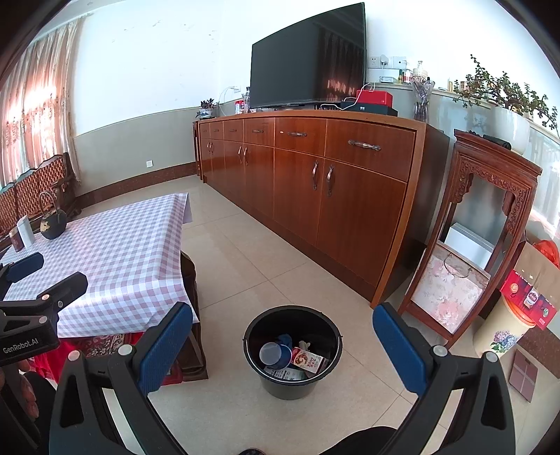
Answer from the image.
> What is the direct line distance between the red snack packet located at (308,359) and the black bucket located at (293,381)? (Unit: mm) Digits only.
136
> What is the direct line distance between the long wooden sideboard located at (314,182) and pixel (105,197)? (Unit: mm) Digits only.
2805
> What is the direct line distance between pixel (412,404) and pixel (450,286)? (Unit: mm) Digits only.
444
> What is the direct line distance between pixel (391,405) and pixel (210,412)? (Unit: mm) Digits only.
583
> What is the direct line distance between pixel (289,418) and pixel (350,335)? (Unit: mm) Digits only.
404
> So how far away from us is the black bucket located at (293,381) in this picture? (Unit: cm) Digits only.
39.5
